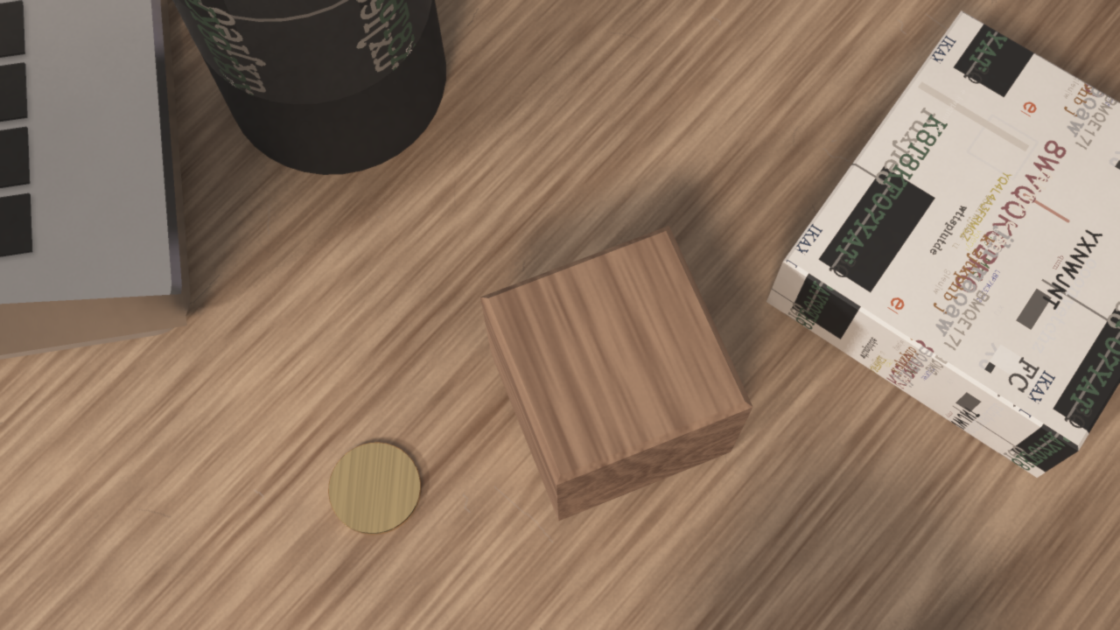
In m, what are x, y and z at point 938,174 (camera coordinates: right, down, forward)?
(0.091, -0.034, 0.323)

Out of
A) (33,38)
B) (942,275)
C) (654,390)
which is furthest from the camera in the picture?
(33,38)

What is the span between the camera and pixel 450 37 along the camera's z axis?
1.217 feet

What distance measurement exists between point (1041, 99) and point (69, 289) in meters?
0.244

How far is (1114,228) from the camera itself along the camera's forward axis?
12.54 inches

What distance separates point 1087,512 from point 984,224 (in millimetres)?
75

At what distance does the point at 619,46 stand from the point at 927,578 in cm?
16.1

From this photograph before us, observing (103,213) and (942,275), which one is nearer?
(942,275)

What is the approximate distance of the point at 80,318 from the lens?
0.828 ft

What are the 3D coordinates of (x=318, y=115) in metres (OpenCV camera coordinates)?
(-0.058, -0.048, 0.326)

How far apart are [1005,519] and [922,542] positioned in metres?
0.021

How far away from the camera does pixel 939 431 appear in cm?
33.4

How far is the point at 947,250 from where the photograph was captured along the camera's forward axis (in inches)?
12.49

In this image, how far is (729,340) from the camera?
342 mm

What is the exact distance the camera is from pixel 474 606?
1.054ft

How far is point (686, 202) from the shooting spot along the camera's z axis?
35.4 centimetres
